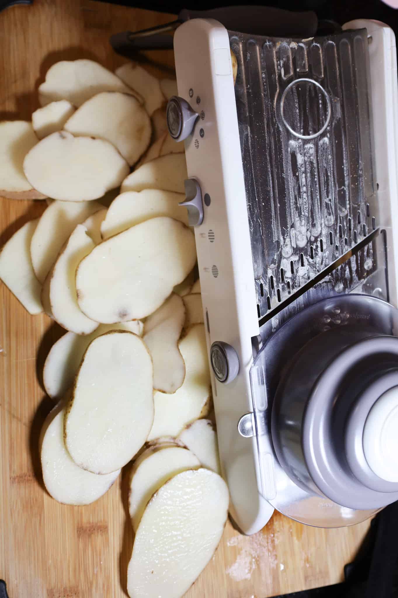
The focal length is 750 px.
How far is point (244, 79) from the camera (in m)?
0.494
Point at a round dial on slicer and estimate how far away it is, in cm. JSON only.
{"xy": [180, 118], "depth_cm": 49.1}
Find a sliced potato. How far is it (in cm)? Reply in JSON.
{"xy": [110, 403], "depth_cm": 52.8}
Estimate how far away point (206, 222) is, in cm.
50.3
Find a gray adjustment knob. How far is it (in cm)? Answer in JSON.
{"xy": [193, 202], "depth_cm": 50.1}
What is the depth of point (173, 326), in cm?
55.5
